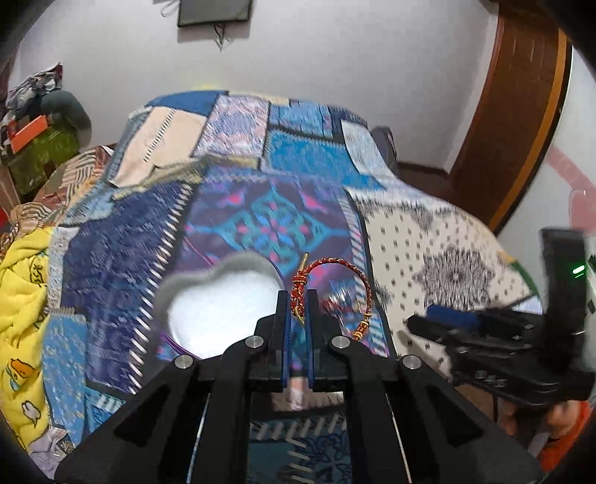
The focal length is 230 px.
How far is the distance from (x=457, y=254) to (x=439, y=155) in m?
2.057

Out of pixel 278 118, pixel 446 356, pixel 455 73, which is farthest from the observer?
pixel 455 73

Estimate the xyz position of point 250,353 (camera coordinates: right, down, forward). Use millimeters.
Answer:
(-18, 41, 74)

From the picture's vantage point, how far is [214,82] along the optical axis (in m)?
1.046

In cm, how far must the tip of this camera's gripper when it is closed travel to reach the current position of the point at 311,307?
2.5

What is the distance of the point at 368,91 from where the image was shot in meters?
1.257

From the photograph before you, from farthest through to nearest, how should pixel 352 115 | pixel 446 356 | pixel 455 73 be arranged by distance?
pixel 455 73, pixel 352 115, pixel 446 356

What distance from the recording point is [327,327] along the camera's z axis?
0.306 ft

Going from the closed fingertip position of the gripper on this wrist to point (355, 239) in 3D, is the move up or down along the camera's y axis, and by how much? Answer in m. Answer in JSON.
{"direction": "up", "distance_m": 0.035}

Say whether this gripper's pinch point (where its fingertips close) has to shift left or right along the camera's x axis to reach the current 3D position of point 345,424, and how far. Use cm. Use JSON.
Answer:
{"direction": "right", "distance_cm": 3.4}

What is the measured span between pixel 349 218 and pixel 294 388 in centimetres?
19.3

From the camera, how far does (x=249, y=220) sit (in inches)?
9.40

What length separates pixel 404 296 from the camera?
0.232 metres

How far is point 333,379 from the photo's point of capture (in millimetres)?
67

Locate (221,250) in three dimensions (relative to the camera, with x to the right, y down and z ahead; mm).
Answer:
(-75, 11, 215)

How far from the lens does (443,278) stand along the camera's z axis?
23.1 centimetres

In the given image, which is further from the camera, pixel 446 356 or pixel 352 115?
pixel 352 115

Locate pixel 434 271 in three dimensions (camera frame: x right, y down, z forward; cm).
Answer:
(16.6, 3.8, 24.3)

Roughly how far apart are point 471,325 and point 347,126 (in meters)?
0.676

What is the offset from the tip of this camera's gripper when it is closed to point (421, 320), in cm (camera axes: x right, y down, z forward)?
(10.2, 3.2, 3.2)

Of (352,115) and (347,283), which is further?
(352,115)

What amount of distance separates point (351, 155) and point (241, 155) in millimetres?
299

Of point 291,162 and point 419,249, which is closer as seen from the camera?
point 419,249

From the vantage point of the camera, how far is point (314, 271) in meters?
0.221

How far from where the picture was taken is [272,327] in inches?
3.62

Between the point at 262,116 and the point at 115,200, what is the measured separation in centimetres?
46.9

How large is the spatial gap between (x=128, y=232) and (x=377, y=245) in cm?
28.3
